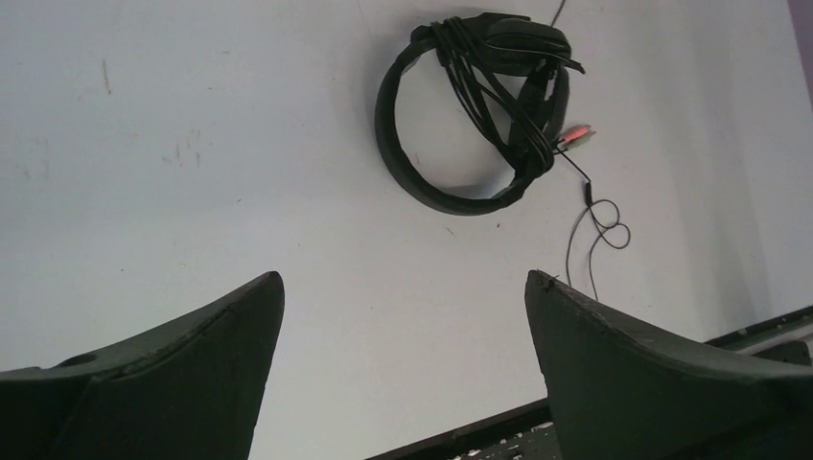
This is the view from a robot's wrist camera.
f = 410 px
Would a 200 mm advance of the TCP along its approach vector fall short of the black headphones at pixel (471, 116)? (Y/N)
Y
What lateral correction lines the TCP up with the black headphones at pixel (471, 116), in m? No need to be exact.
Right: 0.06 m
